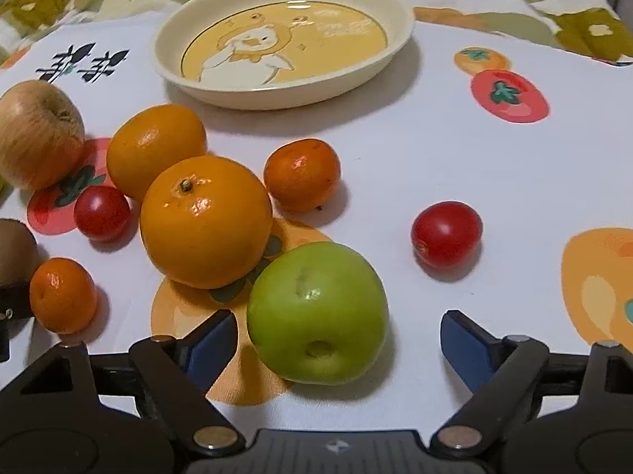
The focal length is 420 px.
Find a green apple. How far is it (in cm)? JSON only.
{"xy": [318, 307], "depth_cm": 13.3}
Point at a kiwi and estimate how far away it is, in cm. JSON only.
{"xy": [3, 251], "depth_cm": 16.5}
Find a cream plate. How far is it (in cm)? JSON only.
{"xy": [278, 40], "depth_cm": 30.7}
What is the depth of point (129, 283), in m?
0.191
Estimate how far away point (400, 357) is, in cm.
16.6
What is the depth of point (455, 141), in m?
0.240
